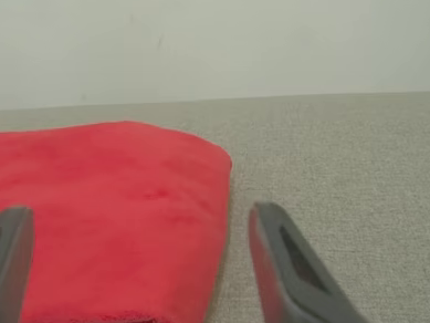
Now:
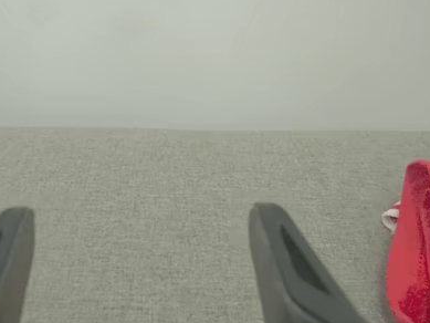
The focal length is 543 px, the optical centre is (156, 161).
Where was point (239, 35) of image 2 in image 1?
[401, 33]
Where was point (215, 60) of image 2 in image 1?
[381, 55]
